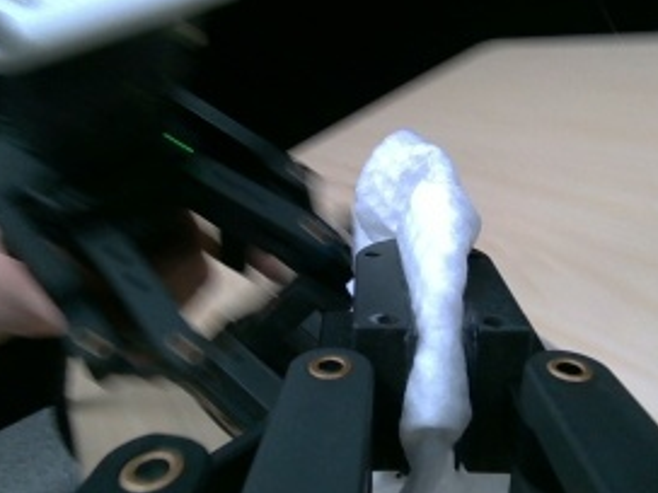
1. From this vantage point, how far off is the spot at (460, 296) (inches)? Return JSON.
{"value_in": 3.4}
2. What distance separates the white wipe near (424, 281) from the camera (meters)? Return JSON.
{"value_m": 0.087}
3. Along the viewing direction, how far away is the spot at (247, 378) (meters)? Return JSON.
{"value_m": 0.134}
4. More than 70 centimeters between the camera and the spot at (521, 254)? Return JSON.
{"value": false}
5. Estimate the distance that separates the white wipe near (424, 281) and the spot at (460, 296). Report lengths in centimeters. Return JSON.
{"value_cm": 0.6}
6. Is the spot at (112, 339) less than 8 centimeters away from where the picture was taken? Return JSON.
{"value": false}
